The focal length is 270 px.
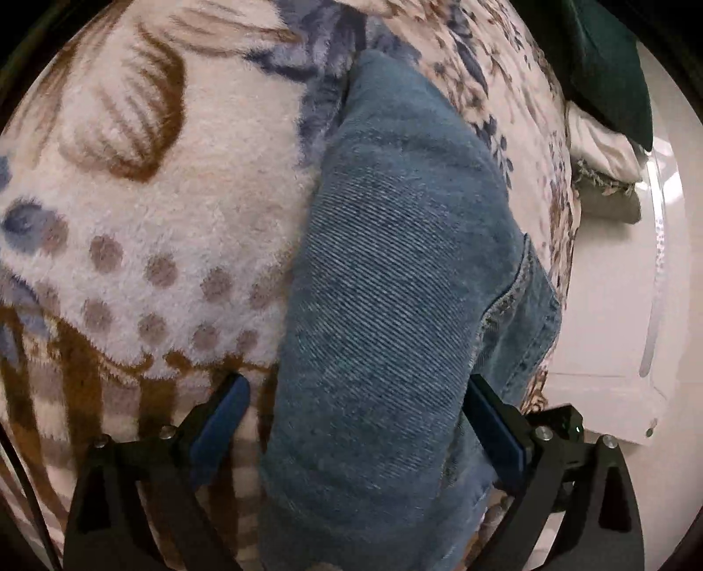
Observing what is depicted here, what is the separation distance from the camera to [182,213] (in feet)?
0.220

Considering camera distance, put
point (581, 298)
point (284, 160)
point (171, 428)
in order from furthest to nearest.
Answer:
1. point (581, 298)
2. point (284, 160)
3. point (171, 428)

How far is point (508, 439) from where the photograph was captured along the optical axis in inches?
2.68

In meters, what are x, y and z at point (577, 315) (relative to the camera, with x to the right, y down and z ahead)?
(0.660, 0.054, 0.592)

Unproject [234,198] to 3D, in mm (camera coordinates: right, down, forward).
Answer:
(-38, -31, 76)

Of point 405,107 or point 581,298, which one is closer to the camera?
point 405,107

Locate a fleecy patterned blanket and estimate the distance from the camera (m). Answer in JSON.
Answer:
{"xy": [145, 211], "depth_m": 0.059}

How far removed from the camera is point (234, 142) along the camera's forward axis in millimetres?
71

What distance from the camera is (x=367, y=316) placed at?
0.075 metres

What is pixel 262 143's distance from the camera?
7.7 centimetres

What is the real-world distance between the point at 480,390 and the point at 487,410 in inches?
0.42

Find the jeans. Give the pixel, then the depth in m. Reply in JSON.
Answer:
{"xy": [396, 272], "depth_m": 0.075}

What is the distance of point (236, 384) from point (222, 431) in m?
0.018

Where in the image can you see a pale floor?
[675,410]

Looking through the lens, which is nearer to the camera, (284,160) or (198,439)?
(198,439)

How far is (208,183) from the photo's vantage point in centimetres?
7.0

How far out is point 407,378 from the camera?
73mm

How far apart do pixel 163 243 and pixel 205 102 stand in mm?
48

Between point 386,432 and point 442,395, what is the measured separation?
0.82 inches

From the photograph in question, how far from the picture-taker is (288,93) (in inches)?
3.01
